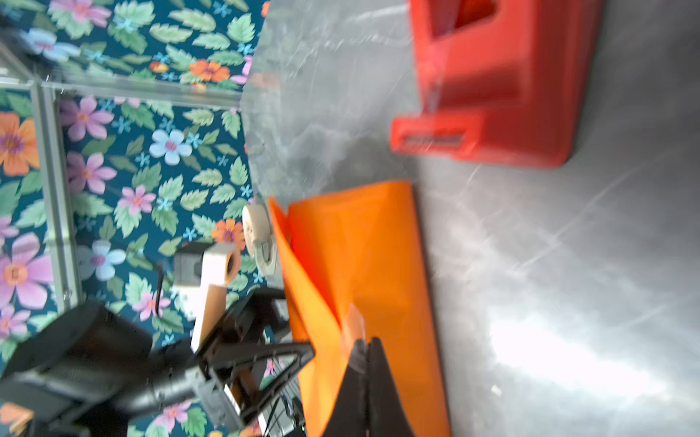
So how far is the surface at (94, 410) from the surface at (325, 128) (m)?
0.328 metres.
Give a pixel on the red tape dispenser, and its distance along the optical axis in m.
(500, 83), 0.090 metres
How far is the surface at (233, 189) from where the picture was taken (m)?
0.757 metres.
